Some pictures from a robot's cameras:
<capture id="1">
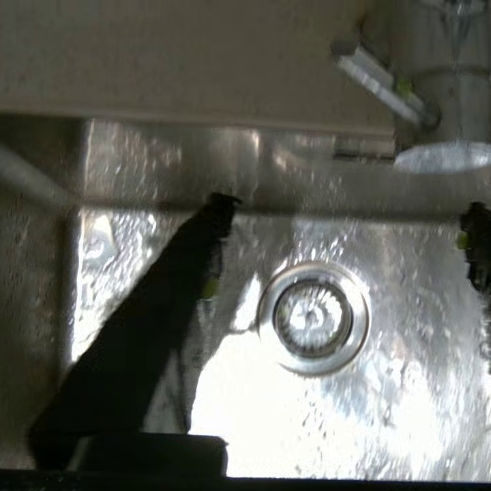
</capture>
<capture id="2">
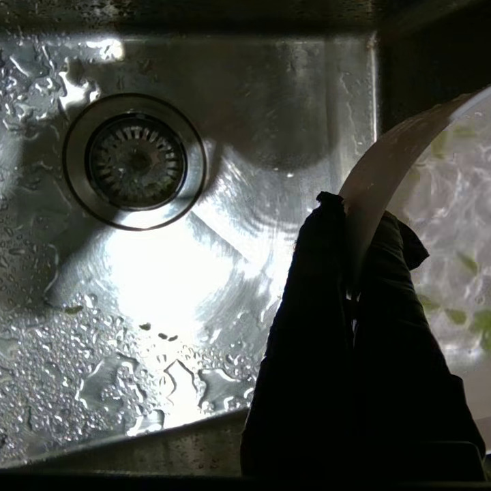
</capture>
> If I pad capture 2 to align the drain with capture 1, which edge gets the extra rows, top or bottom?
Top
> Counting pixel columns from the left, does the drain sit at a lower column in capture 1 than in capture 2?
No
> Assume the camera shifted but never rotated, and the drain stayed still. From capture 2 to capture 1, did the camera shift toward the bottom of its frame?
No
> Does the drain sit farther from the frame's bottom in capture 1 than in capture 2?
No
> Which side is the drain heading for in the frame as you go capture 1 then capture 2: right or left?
Left
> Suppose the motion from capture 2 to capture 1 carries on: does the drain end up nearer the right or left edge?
Right
